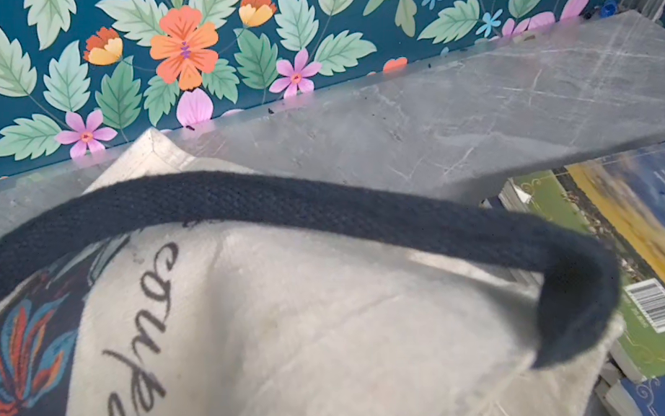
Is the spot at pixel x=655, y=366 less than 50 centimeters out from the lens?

Yes.

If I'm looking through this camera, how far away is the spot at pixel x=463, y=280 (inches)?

About 3.9 inches.

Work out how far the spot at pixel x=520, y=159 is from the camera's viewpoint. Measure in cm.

About 50.7 centimeters.

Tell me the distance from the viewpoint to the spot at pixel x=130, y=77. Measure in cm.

About 46.1 centimeters.

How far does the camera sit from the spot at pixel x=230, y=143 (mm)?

About 505 millimeters.

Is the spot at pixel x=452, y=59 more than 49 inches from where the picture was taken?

No.

